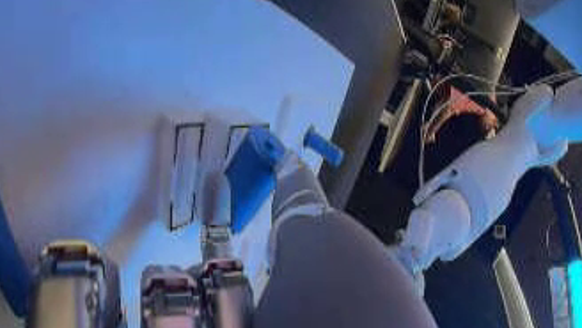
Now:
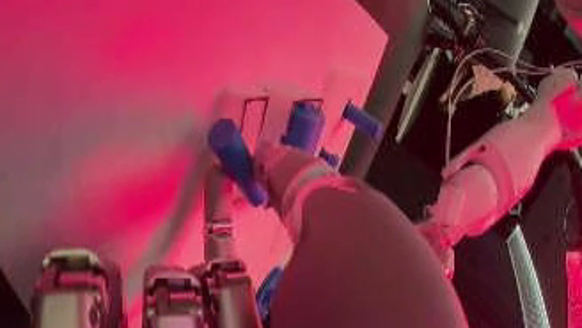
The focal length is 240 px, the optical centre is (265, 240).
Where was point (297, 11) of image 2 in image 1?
[239, 43]
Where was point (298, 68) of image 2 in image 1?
[245, 99]
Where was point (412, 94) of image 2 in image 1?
[394, 125]
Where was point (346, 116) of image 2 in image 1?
[309, 145]
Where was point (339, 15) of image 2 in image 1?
[291, 45]
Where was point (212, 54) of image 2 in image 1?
[146, 89]
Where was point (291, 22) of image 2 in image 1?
[233, 54]
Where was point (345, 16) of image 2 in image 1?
[298, 46]
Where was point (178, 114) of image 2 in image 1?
[115, 146]
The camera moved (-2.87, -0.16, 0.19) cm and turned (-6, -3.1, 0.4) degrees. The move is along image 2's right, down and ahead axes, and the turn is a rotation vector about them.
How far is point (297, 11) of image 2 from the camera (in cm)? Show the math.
In image 1: (239, 43)
Lens distortion: too large to triangulate
Depth ≈ 11.6 cm
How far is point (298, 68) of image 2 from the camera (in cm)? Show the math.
In image 1: (245, 99)
Lens distortion: too large to triangulate
Depth ≈ 14.6 cm
